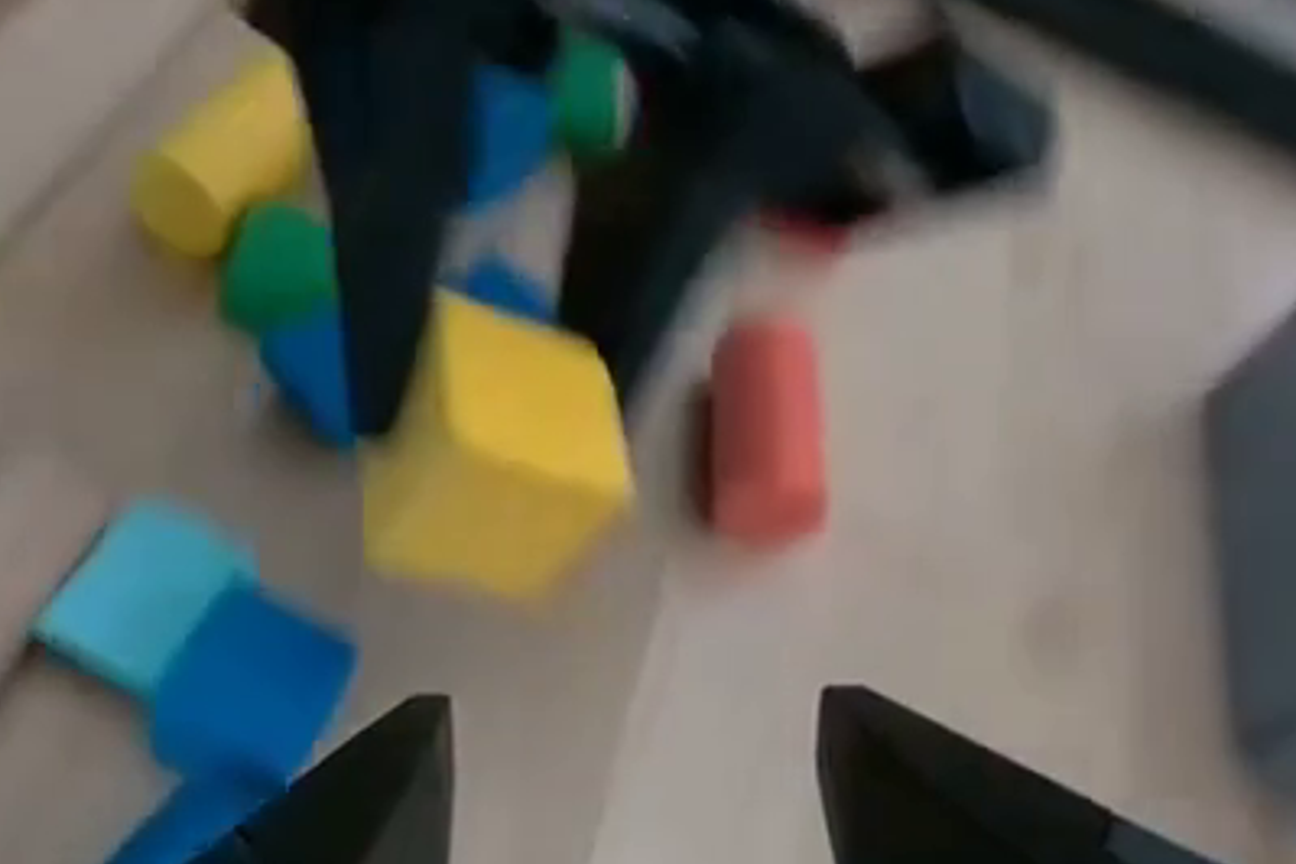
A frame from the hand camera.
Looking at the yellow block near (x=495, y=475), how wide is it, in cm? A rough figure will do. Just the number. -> 4
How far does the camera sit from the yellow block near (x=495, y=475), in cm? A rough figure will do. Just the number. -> 15
